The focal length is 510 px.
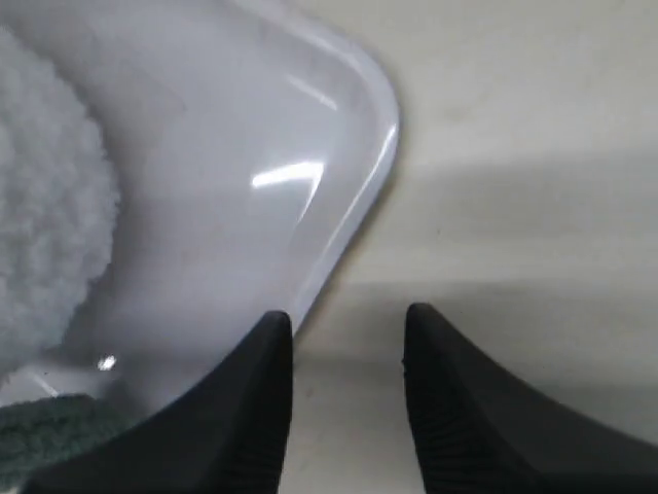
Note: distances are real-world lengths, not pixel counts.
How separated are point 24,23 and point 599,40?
0.201 metres

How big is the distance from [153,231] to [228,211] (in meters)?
0.032

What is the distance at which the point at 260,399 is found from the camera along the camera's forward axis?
8.2 cm

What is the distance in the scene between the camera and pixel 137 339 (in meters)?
0.192

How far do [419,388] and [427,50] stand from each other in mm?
101

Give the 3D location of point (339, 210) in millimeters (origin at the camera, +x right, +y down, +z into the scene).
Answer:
(4, -5, 166)

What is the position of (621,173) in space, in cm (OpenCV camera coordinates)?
(8.1, -1.5, 14.1)

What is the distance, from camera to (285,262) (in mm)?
172

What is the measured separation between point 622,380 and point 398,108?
3.99 inches

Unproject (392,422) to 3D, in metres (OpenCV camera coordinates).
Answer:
(0.021, 0.063, 0.165)

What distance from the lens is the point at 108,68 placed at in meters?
0.188

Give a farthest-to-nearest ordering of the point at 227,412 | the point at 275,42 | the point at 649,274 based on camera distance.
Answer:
the point at 275,42, the point at 649,274, the point at 227,412

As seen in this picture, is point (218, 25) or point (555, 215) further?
point (218, 25)

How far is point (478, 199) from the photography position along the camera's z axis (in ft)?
0.500

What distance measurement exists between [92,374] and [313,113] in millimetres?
132

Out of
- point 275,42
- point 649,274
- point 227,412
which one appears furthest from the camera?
point 275,42

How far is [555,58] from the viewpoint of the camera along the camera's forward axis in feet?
0.475

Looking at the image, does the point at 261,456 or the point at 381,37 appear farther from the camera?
the point at 381,37

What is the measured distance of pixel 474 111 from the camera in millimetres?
152

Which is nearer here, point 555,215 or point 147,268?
point 555,215

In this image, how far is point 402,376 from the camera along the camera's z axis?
6.40 inches

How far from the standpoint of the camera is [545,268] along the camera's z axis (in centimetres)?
14.8

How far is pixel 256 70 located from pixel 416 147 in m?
0.060
